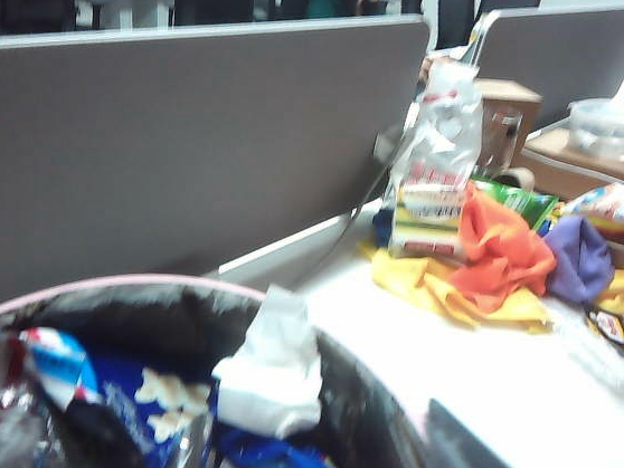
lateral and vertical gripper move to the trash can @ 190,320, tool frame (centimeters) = left: 4, down: 11
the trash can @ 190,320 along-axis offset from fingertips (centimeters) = 16
